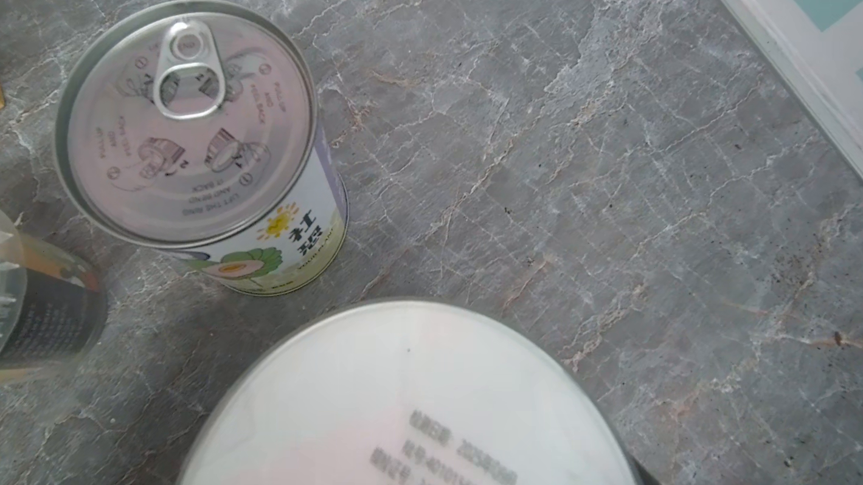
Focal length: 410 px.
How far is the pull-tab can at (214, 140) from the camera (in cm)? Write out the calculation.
True span ≈ 7.5 cm
Endpoints: (164, 252), (269, 22)
Span in pixels = √((269 - 164)² + (252 - 22)²) = 253 px
Depth = focal length × true span / span in pixels = 410 × 7.5 / 253 = 12.2 cm
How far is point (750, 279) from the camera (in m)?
0.199
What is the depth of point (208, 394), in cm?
18.1
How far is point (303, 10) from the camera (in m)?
0.228
